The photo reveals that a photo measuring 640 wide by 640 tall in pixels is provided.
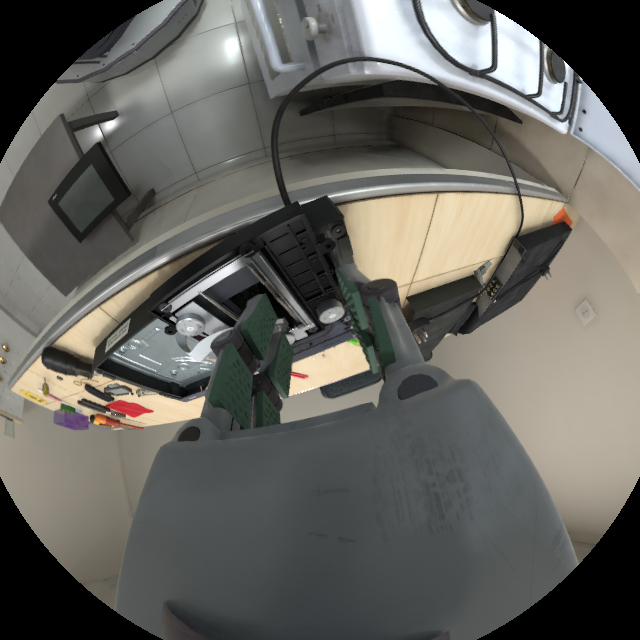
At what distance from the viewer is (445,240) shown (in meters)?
0.248

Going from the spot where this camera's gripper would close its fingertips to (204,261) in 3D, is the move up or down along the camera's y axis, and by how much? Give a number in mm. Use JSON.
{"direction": "up", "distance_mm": 41}

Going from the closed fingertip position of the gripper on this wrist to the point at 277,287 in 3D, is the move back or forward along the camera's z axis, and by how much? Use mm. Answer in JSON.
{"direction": "forward", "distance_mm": 23}

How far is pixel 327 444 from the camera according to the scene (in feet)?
0.104

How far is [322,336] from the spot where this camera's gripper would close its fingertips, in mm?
112

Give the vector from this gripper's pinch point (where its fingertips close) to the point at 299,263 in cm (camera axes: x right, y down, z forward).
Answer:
(-1.0, -4.3, 1.6)

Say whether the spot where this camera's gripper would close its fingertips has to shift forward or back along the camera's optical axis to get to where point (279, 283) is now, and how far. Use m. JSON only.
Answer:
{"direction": "forward", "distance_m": 0.020}

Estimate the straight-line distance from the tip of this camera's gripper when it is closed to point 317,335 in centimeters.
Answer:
10.7

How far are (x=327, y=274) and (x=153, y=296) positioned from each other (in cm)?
13.6

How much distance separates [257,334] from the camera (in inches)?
4.11

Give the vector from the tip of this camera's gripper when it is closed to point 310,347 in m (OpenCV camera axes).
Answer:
(-0.008, 0.030, 0.133)

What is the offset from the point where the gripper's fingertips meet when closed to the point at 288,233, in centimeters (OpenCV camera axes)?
(-1.5, -5.5, -1.0)

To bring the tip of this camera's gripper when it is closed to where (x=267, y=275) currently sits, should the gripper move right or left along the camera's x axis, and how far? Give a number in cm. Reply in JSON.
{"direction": "left", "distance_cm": 3.2}

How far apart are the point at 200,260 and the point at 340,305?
0.122 m

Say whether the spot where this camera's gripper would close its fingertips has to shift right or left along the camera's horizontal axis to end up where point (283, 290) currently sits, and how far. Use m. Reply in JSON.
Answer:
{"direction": "left", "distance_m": 0.023}

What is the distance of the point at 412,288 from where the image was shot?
327 millimetres

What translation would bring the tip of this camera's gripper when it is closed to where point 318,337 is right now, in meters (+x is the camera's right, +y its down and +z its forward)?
(0.002, 0.016, 0.109)

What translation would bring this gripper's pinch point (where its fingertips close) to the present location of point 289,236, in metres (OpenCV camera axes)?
(-0.015, -0.055, -0.006)

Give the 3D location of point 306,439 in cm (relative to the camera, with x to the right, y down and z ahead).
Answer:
(-0.2, 2.1, 3.4)

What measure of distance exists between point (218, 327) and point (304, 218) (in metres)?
0.116
